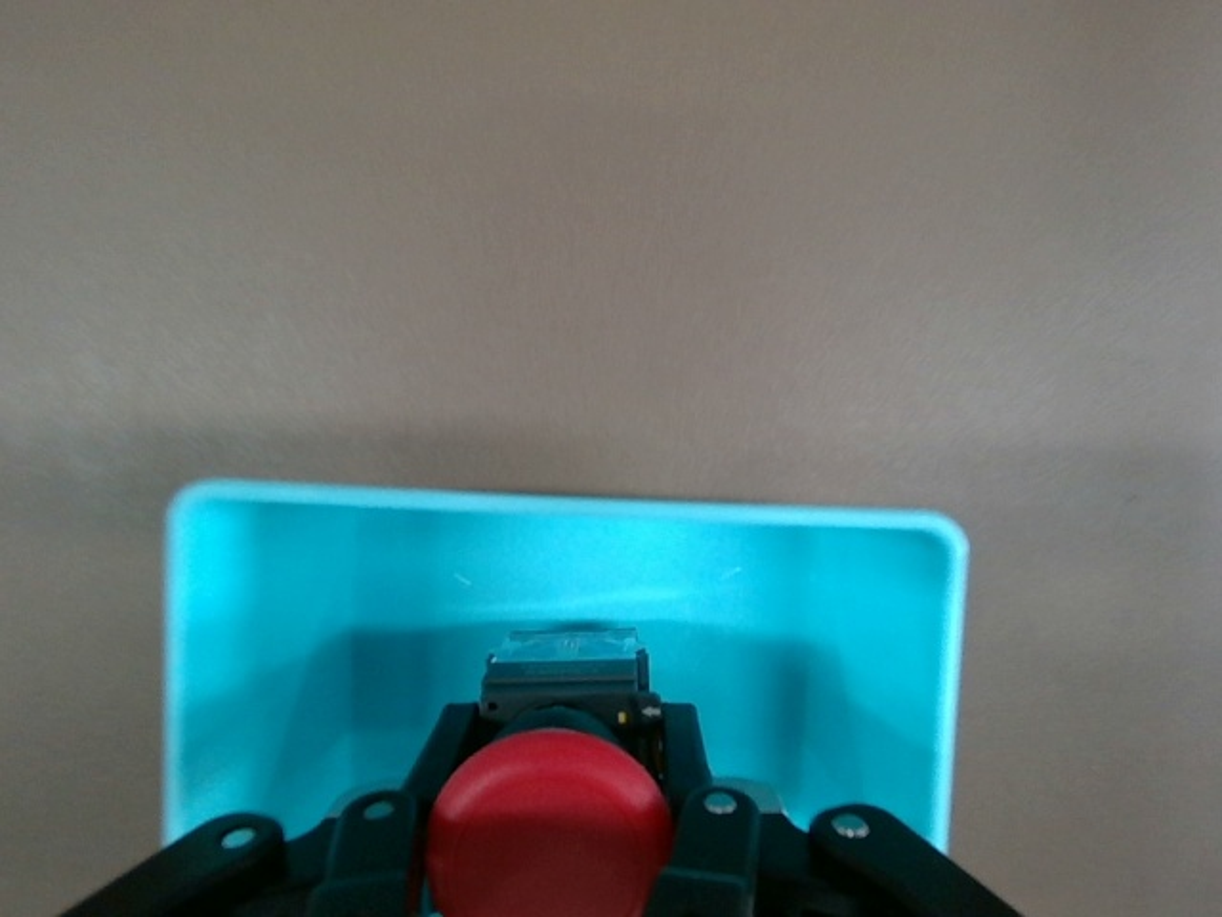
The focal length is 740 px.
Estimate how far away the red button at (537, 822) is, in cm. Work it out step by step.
Actual size ≈ 3.8 cm
Edge pixels: (430, 822), (673, 822)
Size in the image = 673 - 430 = 243 px
Depth = focal length · actual size / size in the image = 740 · 3.8 / 243 = 11.6 cm
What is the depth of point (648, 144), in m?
0.198
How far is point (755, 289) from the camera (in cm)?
19.9
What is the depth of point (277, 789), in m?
0.167
